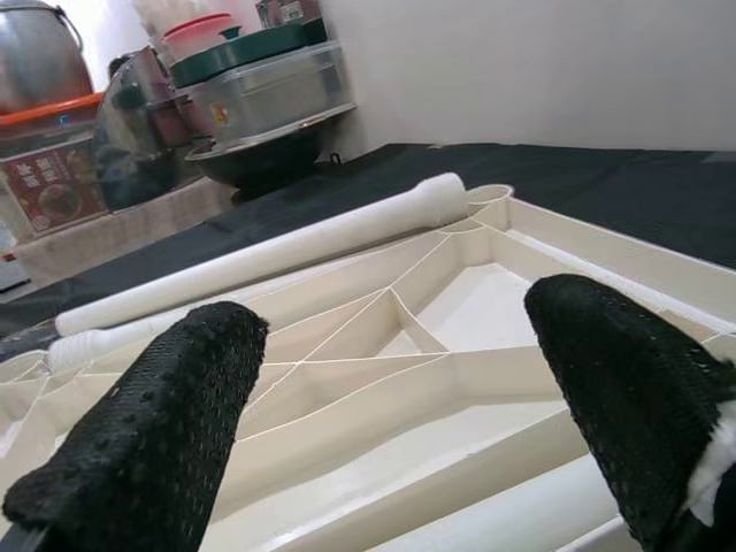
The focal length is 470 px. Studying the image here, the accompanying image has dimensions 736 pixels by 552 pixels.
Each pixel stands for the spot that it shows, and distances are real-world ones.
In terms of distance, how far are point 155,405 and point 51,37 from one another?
53.50 inches

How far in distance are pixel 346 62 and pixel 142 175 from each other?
0.587m

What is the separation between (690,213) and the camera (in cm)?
41.2

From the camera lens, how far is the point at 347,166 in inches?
35.69

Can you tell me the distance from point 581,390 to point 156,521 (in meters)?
0.072

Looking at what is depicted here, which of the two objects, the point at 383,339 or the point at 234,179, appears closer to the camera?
the point at 383,339

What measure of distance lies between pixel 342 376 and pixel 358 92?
871 mm

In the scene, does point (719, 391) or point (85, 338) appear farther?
point (85, 338)

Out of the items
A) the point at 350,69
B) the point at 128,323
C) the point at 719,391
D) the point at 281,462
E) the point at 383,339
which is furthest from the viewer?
the point at 350,69

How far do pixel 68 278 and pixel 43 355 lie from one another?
0.356 meters

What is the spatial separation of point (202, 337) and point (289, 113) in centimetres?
96.3

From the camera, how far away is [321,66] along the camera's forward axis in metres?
0.971

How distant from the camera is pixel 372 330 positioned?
32.7 cm

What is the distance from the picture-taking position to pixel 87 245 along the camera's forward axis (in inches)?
43.16

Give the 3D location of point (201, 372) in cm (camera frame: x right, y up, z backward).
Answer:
(-2.6, -1.5, -7.2)

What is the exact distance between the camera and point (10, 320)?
60.0 cm

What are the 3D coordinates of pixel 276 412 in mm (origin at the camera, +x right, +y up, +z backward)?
(-55, -80, -273)

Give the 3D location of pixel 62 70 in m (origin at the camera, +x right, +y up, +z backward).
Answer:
(-0.729, 0.494, -1.083)

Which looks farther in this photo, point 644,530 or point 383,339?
point 383,339

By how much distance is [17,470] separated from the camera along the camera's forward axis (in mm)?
300

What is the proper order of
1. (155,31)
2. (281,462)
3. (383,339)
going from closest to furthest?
1. (281,462)
2. (383,339)
3. (155,31)

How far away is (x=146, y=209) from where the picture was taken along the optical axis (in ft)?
3.767

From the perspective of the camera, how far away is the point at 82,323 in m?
0.405
